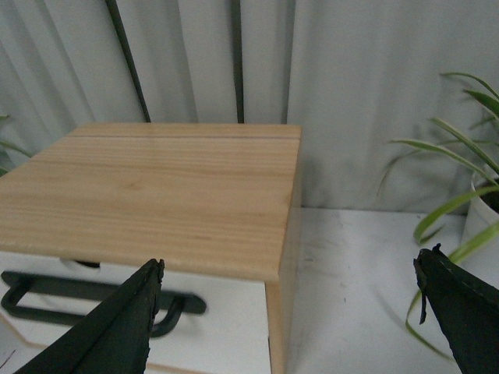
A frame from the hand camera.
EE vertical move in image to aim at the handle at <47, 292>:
Down.
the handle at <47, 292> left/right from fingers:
Left: 0.20 m.
